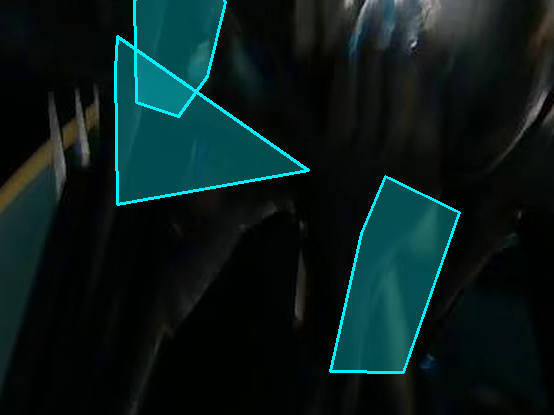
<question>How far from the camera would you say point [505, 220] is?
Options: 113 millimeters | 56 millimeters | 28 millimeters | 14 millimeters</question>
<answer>113 millimeters</answer>
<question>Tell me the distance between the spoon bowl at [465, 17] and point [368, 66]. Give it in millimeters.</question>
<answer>23 millimeters</answer>
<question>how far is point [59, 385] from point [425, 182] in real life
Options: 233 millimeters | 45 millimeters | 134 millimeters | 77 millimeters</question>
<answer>77 millimeters</answer>
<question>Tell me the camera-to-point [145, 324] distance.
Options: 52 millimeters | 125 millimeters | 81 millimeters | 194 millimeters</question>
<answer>125 millimeters</answer>
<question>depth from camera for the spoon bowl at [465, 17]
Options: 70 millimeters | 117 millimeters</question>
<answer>117 millimeters</answer>
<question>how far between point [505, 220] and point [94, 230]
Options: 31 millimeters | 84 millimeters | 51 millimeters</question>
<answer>84 millimeters</answer>
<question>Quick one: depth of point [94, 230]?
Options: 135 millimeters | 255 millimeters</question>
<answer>135 millimeters</answer>
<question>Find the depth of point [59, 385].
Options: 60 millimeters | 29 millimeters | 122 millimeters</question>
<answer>122 millimeters</answer>
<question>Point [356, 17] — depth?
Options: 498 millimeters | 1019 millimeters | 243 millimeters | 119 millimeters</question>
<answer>119 millimeters</answer>
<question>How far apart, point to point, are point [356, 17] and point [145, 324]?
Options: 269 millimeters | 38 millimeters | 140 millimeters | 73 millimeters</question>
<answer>73 millimeters</answer>
